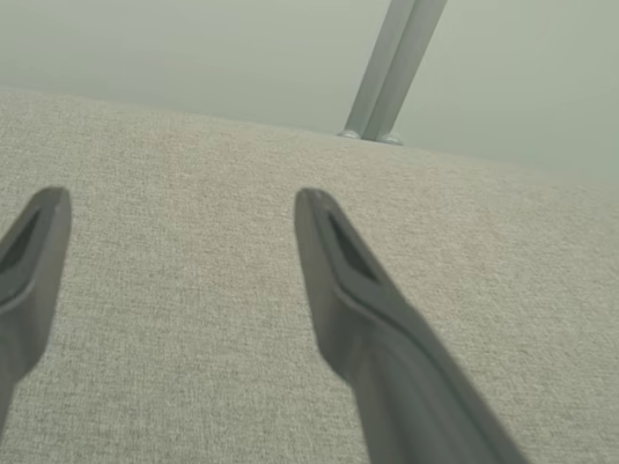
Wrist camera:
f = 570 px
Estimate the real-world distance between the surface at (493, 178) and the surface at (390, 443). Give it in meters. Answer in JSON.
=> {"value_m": 0.452}
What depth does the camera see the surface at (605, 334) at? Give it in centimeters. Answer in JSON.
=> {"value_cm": 35.0}
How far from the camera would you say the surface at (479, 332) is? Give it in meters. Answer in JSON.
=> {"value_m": 0.317}
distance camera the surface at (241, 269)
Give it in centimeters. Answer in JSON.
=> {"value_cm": 29.6}
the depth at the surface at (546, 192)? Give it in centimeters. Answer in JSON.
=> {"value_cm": 50.8}
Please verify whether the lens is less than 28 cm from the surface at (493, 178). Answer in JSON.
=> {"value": false}
